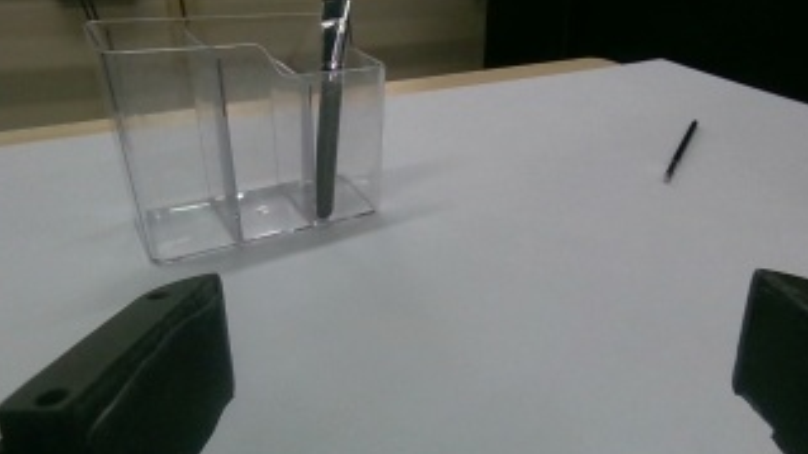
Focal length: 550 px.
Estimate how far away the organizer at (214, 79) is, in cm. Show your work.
True size ≈ 12.5 cm
Edges: (119, 145), (382, 79)
Apparent size = √((382 − 119)² + (145 − 79)²) = 271 px
Depth = focal length × true size ÷ apparent size = 550 × 12.5 ÷ 271 = 25.4 cm
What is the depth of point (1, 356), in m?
0.209
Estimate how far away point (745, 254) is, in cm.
31.7
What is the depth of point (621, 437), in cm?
20.1
